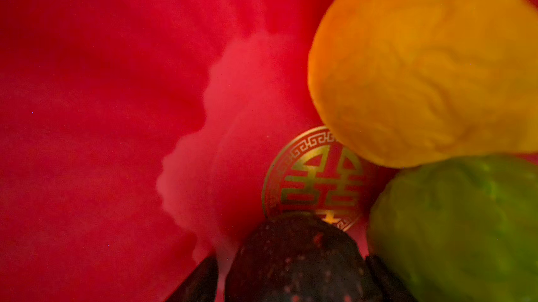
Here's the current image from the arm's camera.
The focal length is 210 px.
Operator: When rendering a z-buffer whose values increase with distance from the camera, which has the larger value, the gold emblem or the dark avocado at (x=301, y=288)?
Robot: the gold emblem
Operator: To bring the dark avocado toward the small yellow pear-shaped fruit at (x=445, y=72), should the gripper drag it rightward in the image?
Robot: yes
Operator: If this image were projected onto a thin screen and watched from in front of the screen, would the small yellow pear-shaped fruit at (x=445, y=72) appear to the right or left of the gold emblem?
Robot: right
Operator: Counting pixel rows from the top of the image, which of the small yellow pear-shaped fruit at (x=445, y=72) or the gold emblem has the higher row index?
Robot: the gold emblem
